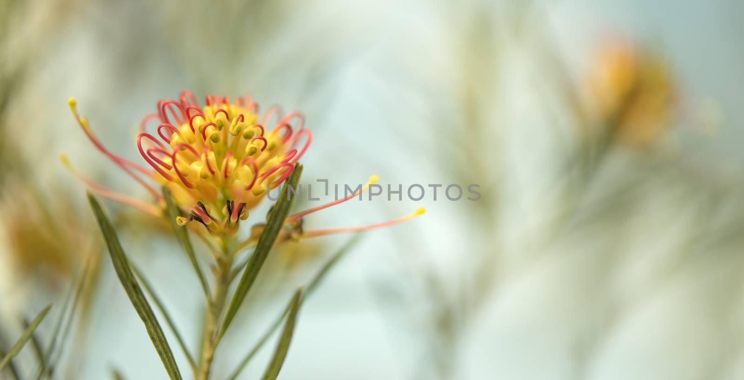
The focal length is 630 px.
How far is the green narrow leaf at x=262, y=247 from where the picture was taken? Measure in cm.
I'd estimate 11.0cm.
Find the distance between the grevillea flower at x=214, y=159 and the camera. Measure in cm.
Around 12.3cm.
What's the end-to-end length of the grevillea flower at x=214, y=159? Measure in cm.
That's around 7.4cm.
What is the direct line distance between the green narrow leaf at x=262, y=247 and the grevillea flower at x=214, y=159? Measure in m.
Straight line: 0.024m.
